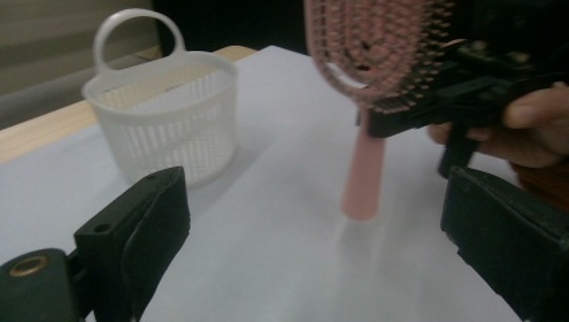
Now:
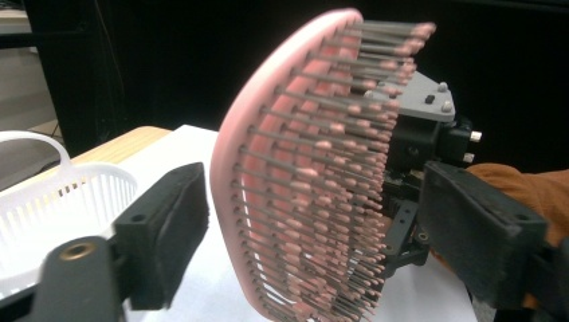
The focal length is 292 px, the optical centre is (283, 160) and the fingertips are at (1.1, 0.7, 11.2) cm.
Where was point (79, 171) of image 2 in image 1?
[189, 58]
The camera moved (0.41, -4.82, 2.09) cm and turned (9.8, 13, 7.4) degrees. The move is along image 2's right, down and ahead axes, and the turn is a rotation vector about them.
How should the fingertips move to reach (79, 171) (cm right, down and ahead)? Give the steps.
Same point in image 1: (189, 58)
Lens distortion: small
Without the rotation = (189, 58) rotated by (-9.8, -13, -7.4) degrees = (104, 121)
Parallax in y = 121 - 171 = -50 px
Pixels from centre = 121 - 160 = -39 px
Depth = (focal length * move down - pixels from centre * move ahead) / parallax = (292 * (-4.82) - (-39) * 2.09) / (-50) = (-1407.44 - (-81.51)) / (-50) = -1325.93 / (-50) = 26.5 cm
Right of the camera ≈ -18.7 cm
Down from the camera ≈ 1.0 cm
From the fingertips = (right, down, depth) - fingertips = (-18.7, 1.0, 26.5) - (1.1, 0.7, 11.2) = (-19.8, 0.3, 15.3) cm
Between the fingers? no
